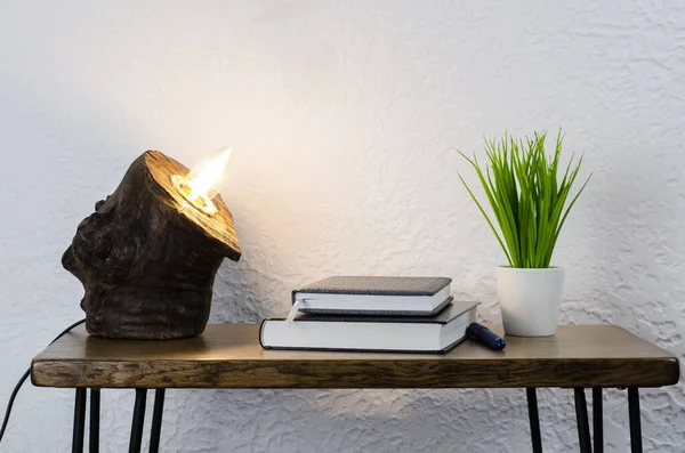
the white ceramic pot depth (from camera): 183 cm
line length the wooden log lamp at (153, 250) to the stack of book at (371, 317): 33 cm
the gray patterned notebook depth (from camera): 175 cm
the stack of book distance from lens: 174 cm
